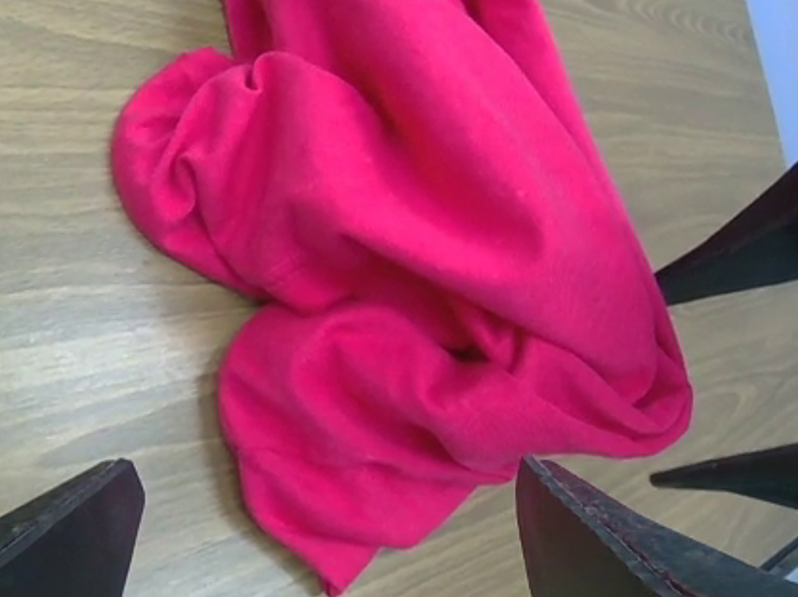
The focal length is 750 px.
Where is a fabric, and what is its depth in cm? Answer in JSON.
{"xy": [382, 172], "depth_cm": 24.9}
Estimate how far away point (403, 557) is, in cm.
31.9
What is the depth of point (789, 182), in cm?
25.6
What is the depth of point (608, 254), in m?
0.26
